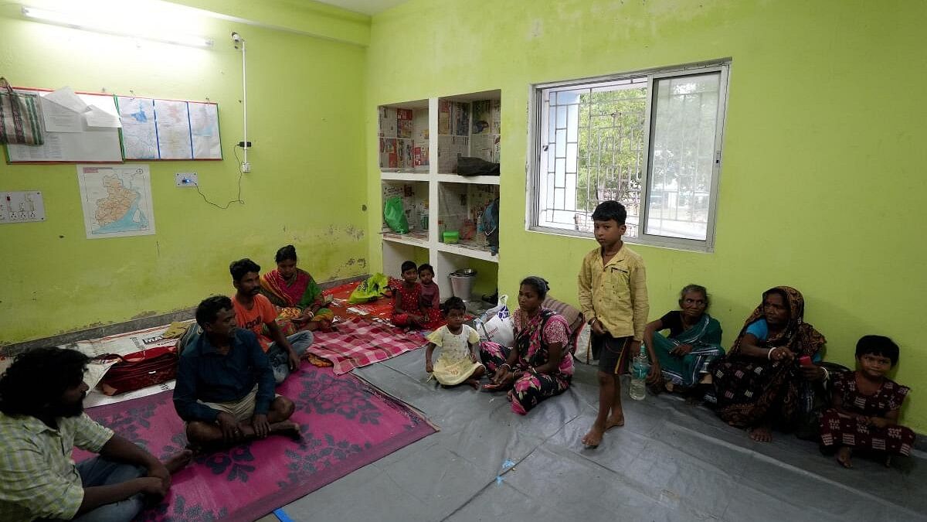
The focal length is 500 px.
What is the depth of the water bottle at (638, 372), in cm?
328.5
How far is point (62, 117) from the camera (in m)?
3.918
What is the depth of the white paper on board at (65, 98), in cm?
392.6
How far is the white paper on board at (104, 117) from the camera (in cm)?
405.5
